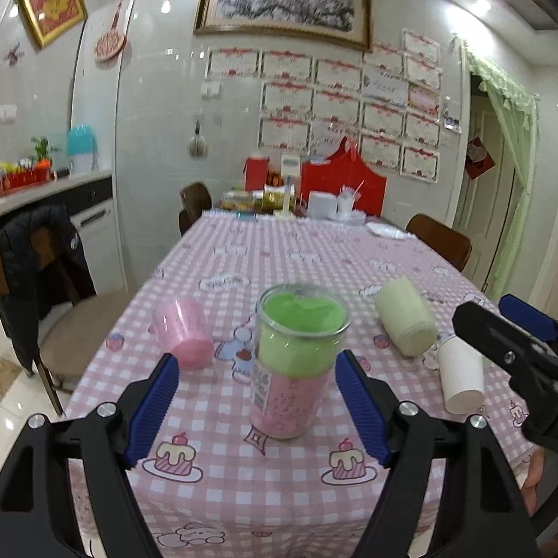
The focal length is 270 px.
Were the white paper cup located at <459, 361> swapped with the pink cup located at <183, 330>, would the white paper cup located at <459, 361> move toward the left side of the frame?
[1] yes [2] no
1
If the camera were centred on the white paper cup located at <459, 361> and should pan to centre the pink cup located at <183, 330>, which pan direction would be an error, right or left?
[1] right [2] left
1
